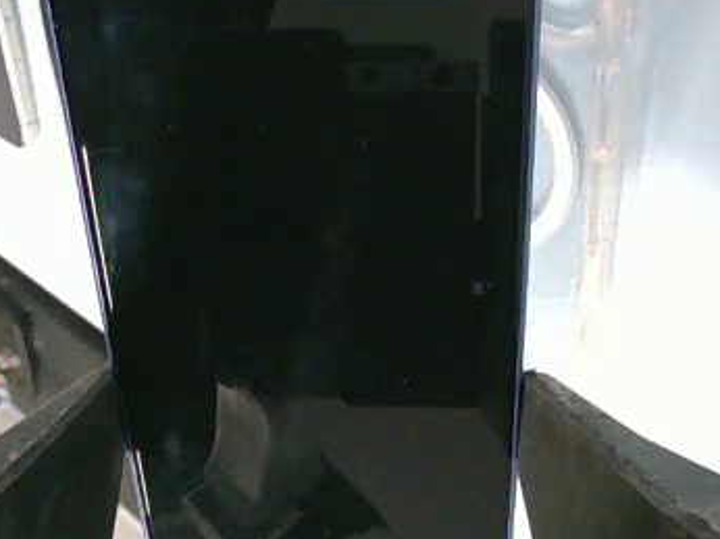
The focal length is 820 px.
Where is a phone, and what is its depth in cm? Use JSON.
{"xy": [294, 53], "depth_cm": 12.3}
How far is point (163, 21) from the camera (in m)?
0.121
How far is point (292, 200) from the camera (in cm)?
13.2
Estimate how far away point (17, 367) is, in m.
0.482
